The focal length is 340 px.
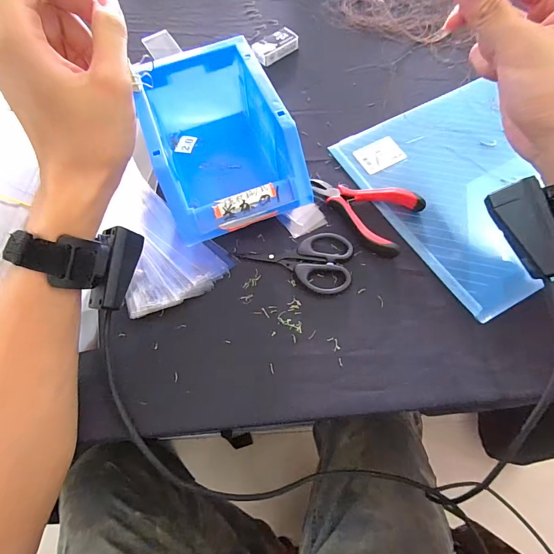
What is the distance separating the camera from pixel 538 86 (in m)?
0.22

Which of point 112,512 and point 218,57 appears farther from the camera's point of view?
point 112,512

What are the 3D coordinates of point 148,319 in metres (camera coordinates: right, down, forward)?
(-0.115, 0.038, 0.307)

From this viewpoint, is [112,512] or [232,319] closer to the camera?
[232,319]

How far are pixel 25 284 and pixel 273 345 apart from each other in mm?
182

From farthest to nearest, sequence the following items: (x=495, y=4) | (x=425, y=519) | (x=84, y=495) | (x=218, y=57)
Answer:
(x=84, y=495), (x=425, y=519), (x=218, y=57), (x=495, y=4)

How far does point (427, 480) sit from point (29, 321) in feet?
1.55

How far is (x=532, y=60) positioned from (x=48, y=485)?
430 mm

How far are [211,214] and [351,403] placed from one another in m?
0.20

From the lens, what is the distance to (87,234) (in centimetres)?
24.5

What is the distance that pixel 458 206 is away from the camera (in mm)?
347

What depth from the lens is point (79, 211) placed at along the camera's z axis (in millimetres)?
230

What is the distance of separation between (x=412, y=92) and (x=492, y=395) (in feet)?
1.15

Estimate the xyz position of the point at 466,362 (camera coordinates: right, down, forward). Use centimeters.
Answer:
(15.4, 7.0, 28.1)

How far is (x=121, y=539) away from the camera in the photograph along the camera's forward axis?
0.42 m

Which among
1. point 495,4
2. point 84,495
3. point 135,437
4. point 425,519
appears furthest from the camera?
point 84,495

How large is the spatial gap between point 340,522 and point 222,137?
486mm

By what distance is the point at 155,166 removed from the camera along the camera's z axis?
11.40 inches

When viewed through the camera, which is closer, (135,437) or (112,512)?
(135,437)

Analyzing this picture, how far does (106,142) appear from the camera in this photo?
22.5 centimetres

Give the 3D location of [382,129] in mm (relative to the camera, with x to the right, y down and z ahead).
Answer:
(120, -168, 393)

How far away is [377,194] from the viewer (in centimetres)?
34.2

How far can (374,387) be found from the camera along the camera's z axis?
0.28 meters
